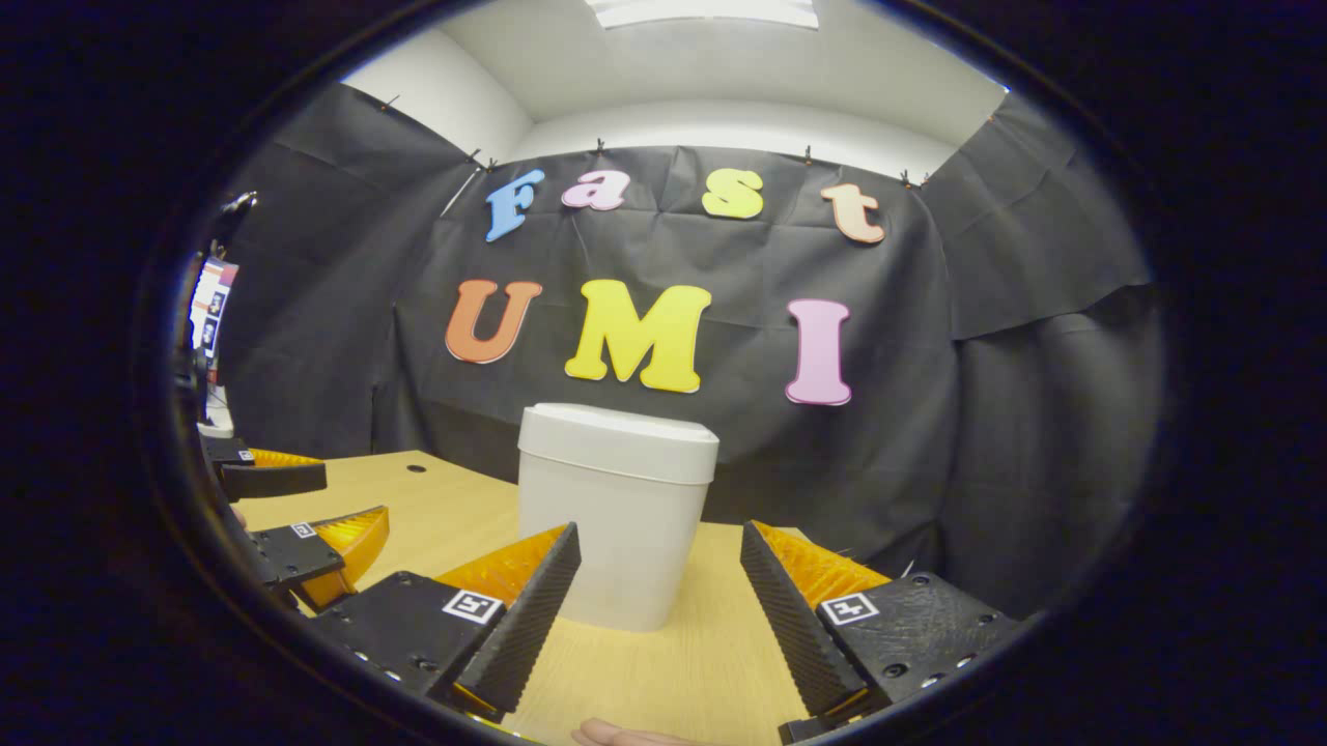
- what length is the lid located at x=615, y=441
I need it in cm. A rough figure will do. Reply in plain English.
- 18cm.
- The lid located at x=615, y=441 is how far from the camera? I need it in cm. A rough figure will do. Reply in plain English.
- Looks like 28cm.
